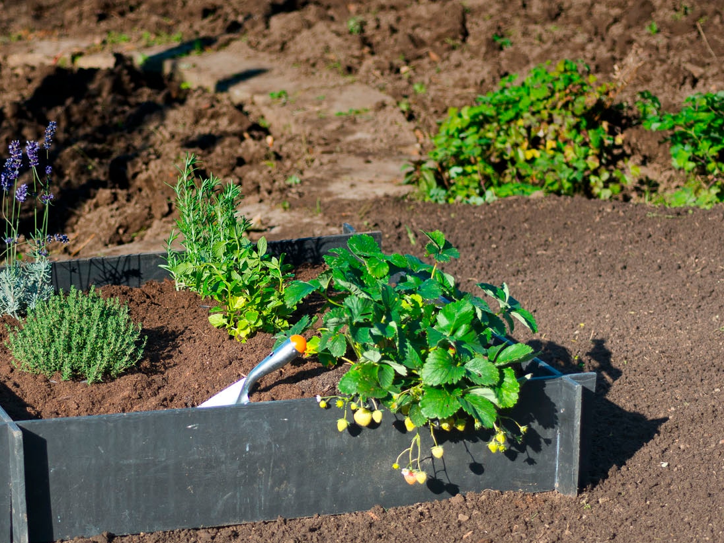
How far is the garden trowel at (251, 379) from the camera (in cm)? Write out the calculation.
Opposite edges: (203, 408), (295, 340)
Real size ~ 29.2 cm
Apparent size = sqrt((295 - 203)**2 + (408 - 340)**2) = 114 px
Focal length ~ 1180 px
Distance from the camera = focal length * real size / apparent size = 1180 * 29.2 / 114 = 302.2 cm
